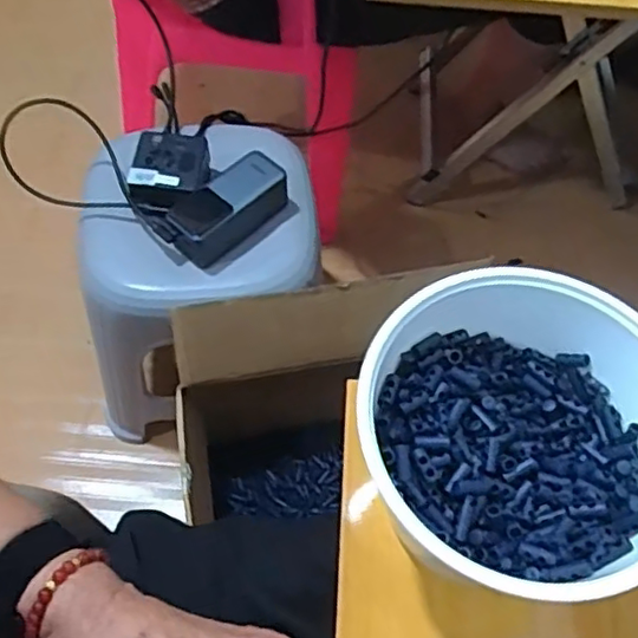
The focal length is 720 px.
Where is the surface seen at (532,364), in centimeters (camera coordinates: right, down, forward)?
(12.4, 2.7, 41.8)

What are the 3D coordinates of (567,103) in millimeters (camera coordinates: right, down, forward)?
(446, -385, 1309)

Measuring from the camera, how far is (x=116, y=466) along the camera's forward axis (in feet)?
3.194

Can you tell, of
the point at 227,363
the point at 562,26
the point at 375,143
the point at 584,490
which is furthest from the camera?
the point at 375,143

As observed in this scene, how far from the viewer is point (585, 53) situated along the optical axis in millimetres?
934

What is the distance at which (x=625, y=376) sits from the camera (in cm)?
39.7

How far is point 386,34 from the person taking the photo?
907mm

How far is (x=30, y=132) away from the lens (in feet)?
3.662

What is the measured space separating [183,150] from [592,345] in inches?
20.88

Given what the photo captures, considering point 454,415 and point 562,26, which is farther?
point 562,26

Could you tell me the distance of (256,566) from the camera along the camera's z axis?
19.16 inches

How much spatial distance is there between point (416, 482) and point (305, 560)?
0.518 ft

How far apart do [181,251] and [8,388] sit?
1.376ft

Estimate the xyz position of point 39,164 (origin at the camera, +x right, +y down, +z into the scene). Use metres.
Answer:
(-0.437, -0.240, 1.149)

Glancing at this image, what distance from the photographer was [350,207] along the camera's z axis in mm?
1197

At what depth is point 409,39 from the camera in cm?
91.6

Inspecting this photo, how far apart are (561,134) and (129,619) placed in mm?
1222

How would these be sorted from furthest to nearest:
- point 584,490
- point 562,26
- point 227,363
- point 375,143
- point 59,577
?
point 375,143 > point 562,26 > point 227,363 > point 584,490 > point 59,577

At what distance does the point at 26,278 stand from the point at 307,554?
78.8cm

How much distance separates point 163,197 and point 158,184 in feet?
0.046

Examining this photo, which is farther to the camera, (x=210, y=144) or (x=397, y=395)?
(x=210, y=144)

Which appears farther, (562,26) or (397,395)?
(562,26)

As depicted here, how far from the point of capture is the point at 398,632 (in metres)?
0.399
